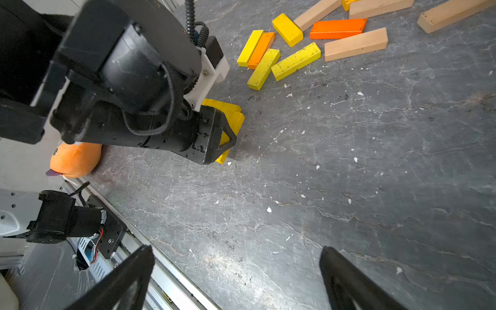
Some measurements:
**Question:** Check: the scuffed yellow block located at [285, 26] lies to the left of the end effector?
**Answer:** no

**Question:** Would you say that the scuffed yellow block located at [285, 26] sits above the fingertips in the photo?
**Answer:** yes

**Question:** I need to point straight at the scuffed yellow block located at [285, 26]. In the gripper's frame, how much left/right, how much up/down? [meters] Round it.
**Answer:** 0.10 meters to the right and 0.15 meters up

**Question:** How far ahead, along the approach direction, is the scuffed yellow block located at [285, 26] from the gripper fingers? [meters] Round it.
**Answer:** 0.40 meters

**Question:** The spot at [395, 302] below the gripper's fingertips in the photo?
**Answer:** yes

